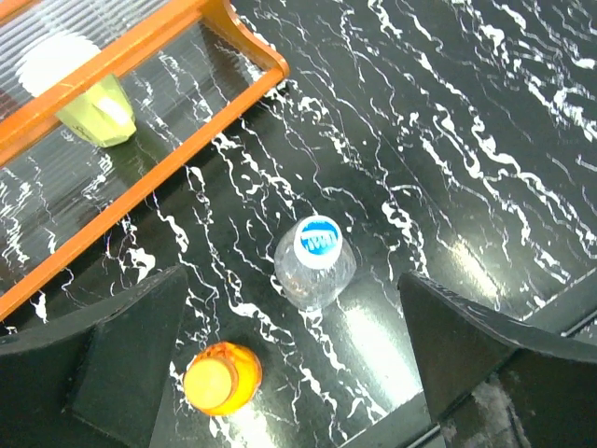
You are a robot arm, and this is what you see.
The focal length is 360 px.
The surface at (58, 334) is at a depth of 7.7 cm.
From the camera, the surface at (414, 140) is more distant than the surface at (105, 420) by 40.4 cm.
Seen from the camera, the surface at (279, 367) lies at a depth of 40.2 cm.
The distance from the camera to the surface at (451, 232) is 45.2 cm.
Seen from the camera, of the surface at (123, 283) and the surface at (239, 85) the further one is the surface at (239, 85).
